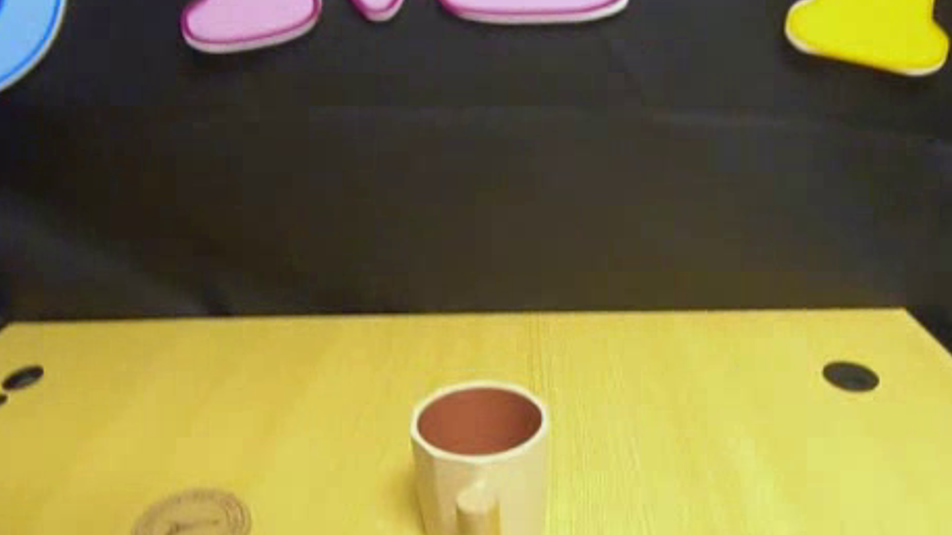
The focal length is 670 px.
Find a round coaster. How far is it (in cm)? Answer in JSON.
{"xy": [193, 525], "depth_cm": 42.8}
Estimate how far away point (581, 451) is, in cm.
48.3
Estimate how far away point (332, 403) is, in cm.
56.1
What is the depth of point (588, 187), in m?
0.571
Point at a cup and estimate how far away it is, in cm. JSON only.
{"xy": [480, 421], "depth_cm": 41.1}
